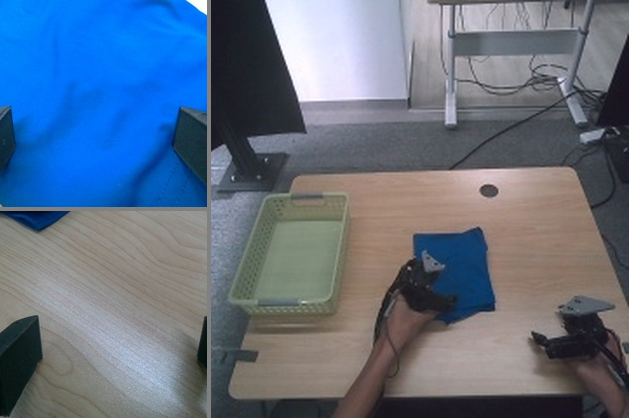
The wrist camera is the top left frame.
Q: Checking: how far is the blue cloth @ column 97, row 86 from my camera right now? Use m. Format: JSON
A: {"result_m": 0.114}
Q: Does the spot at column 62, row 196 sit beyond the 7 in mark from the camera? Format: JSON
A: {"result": false}
